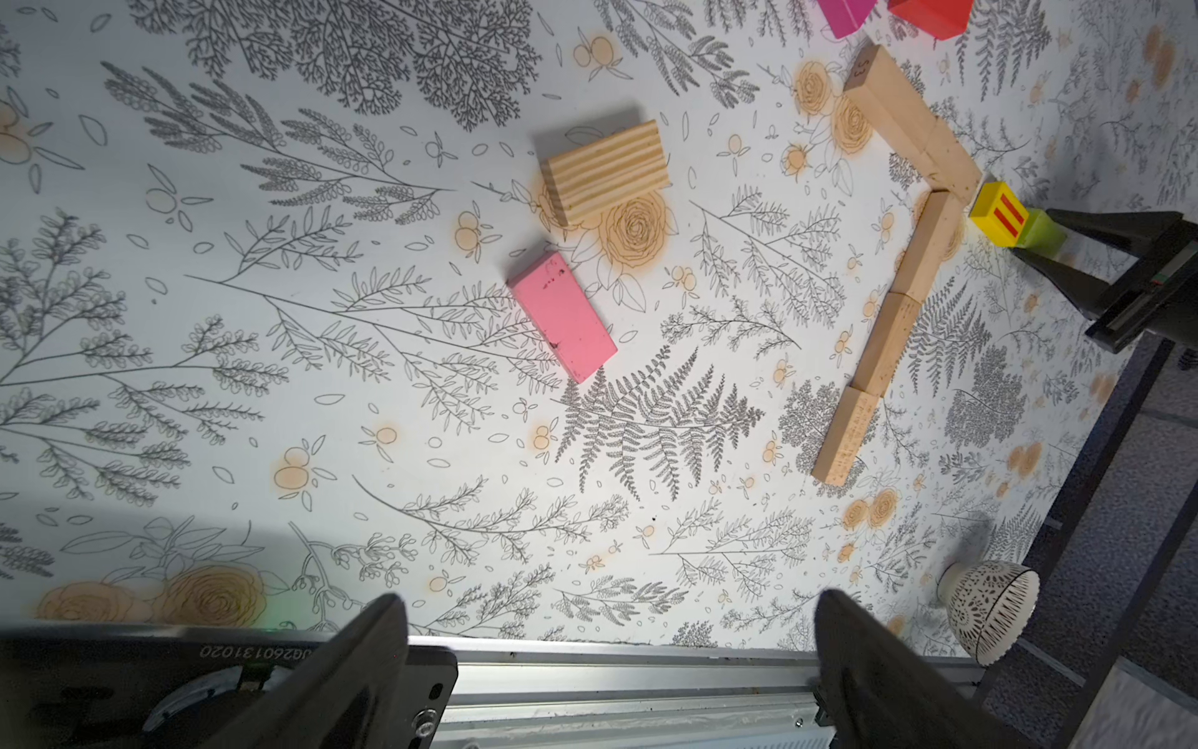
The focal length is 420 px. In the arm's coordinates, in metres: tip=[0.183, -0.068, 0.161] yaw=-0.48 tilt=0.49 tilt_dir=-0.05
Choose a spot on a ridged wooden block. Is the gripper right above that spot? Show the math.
Ridged wooden block: pixel (605, 173)
Going straight down, the gripper lands at: (482, 403)
Offset right in the image ≈ 0.062 m
Offset up in the image ≈ 0.106 m
Image right, in the arm's axes = (cos(yaw), sin(yaw)) = (cos(-0.48), sin(-0.48)) = (0.887, -0.462)
Image up, in the arm's axes = (-sin(yaw), cos(yaw)) = (0.462, 0.887)
Move = offset right × image right + offset up × image up = 0.062 × (0.887, -0.462) + 0.106 × (0.462, 0.887) = (0.104, 0.065) m
Goal = tip + move = (0.183, -0.068) + (0.104, 0.065) = (0.287, -0.003) m
Length of the move = √(0.104² + 0.065²) = 0.123 m
Lined up (within 0.02 m)? 0.123 ≥ 0.02, so no
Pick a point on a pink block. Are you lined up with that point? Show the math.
Pink block: pixel (560, 318)
Going straight down, the gripper lands at: (482, 403)
Offset right in the image ≈ 0.038 m
Offset up in the image ≈ 0.041 m
Image right, in the arm's axes = (cos(yaw), sin(yaw)) = (cos(-0.48), sin(-0.48)) = (0.887, -0.462)
Image up, in the arm's axes = (-sin(yaw), cos(yaw)) = (0.462, 0.887)
Move = offset right × image right + offset up × image up = 0.038 × (0.887, -0.462) + 0.041 × (0.462, 0.887) = (0.053, 0.019) m
Goal = tip + move = (0.183, -0.068) + (0.053, 0.019) = (0.236, -0.049) m
Length of the move = √(0.053² + 0.019²) = 0.056 m
Lined up (within 0.02 m)? 0.056 ≥ 0.02, so no
